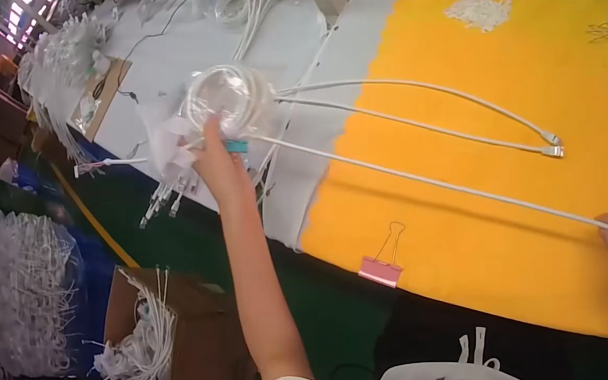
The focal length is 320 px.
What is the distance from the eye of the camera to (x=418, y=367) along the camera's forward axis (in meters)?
0.386

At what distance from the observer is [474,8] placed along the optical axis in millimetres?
394

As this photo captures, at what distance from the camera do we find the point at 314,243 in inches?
16.60

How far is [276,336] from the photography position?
0.351 meters

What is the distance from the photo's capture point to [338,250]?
40.4 cm

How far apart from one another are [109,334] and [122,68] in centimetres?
93.7

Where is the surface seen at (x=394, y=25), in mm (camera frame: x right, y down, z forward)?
(139, -269, 457)

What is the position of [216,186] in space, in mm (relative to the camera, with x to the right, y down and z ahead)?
(-95, -3, 340)

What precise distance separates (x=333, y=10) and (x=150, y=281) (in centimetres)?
94.0

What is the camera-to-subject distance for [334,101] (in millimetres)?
469

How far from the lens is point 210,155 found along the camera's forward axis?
34.5 centimetres

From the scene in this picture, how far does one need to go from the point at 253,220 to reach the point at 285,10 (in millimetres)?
446

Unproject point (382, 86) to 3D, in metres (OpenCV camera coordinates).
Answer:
(0.113, -0.151, 0.440)

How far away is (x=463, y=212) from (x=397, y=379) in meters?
0.273

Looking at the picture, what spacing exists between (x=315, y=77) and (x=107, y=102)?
0.754 m

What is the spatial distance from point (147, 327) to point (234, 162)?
0.921 meters

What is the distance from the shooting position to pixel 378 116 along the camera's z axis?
42.9 cm

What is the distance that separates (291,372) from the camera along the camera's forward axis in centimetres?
34.5
